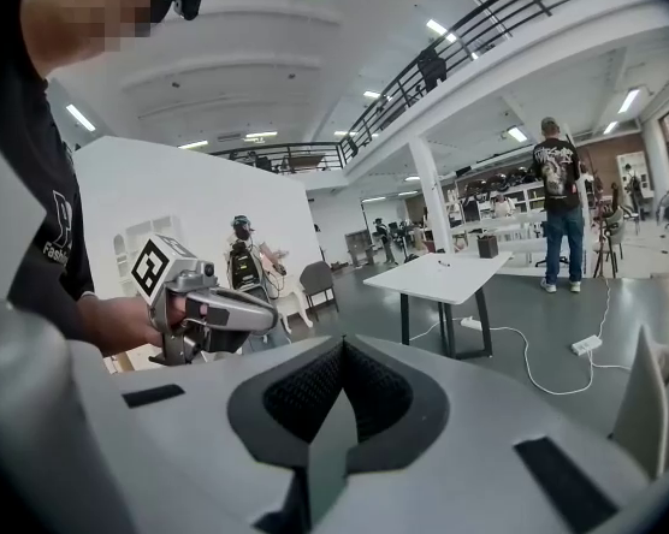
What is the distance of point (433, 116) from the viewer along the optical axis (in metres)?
1.918

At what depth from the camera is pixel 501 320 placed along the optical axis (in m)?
1.291

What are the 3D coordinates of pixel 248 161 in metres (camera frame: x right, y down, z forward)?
(-2.207, -2.592, 3.920)

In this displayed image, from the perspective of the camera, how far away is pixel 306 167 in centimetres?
449.2

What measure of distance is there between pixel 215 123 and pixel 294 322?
23.461ft

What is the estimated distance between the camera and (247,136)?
5466 millimetres

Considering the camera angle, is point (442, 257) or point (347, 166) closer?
point (442, 257)

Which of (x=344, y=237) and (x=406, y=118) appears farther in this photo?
(x=344, y=237)

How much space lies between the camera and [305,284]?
2.353 m

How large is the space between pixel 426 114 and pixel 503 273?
8.981 ft

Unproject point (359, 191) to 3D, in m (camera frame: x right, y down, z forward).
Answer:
(0.776, -2.411, 5.466)

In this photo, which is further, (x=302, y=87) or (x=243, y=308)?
(x=302, y=87)

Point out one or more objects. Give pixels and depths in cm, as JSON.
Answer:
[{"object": "white square table", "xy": [447, 274], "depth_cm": 86.5}]

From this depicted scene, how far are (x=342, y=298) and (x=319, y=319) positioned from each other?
28.97 inches

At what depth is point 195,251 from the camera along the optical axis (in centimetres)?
211.5

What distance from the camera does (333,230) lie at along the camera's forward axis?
17.189ft

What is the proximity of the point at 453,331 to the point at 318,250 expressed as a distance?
2.313 metres

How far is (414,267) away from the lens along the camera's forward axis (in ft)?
3.954
